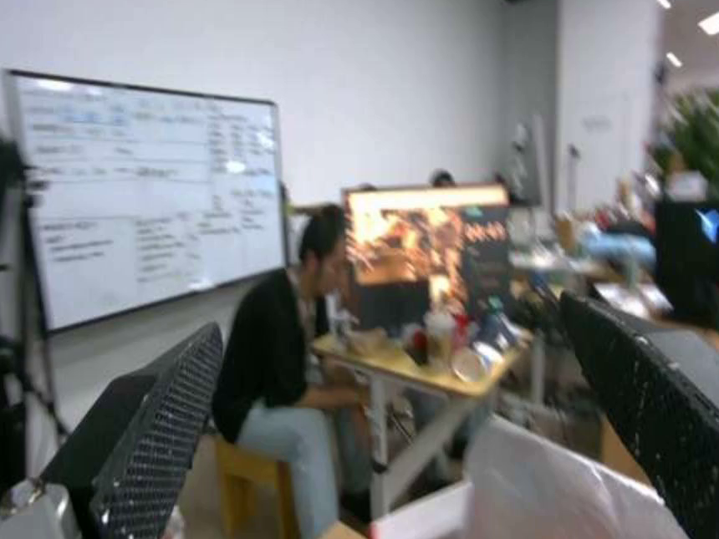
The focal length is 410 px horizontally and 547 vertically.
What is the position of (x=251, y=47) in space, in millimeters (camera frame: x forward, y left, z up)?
(2620, 698, 1070)

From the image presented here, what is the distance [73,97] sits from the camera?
1827 millimetres

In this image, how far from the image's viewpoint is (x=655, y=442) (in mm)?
83

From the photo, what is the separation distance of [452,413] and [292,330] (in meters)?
0.887

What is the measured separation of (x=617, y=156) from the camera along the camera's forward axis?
16.129 ft

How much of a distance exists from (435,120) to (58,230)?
3614 millimetres

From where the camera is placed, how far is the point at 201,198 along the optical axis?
2.339m

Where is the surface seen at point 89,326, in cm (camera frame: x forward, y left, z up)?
(204.5, 139.3, -22.0)

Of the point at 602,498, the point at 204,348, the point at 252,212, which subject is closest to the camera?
the point at 204,348

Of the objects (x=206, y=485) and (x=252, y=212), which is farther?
(x=252, y=212)

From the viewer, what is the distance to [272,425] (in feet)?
5.145

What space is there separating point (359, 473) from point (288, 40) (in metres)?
2.209

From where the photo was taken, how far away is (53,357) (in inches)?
76.04

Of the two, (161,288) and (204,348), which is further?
(161,288)

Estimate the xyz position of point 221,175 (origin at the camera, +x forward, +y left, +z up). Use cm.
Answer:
(243.3, 82.8, 42.0)

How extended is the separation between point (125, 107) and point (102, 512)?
2.327 metres

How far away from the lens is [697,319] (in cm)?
146.4

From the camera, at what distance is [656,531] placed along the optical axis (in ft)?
1.070

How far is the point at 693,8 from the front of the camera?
4520mm

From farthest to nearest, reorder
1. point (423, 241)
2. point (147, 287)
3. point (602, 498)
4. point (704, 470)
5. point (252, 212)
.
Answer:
point (252, 212) → point (147, 287) → point (423, 241) → point (602, 498) → point (704, 470)

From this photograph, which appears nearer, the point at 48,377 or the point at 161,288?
the point at 48,377

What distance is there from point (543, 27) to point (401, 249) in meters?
5.276

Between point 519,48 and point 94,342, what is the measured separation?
5709 mm
